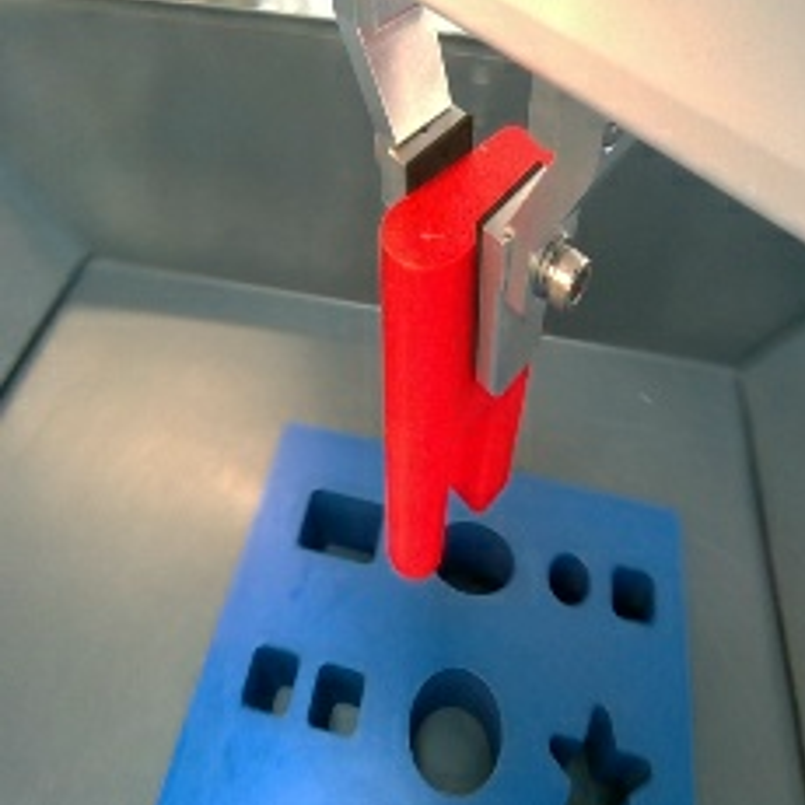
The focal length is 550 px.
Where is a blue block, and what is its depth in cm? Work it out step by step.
Position in the image: (320, 743)
Opposite edges: (208, 656), (684, 656)
Span in pixels = 684 - 208 = 476 px
True span ≈ 23.0 cm
Distance from the camera = focal length × true span / span in pixels = 550 × 23.0 / 476 = 26.6 cm
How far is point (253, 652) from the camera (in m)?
0.262
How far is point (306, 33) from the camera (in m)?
0.330
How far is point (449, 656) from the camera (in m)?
0.263
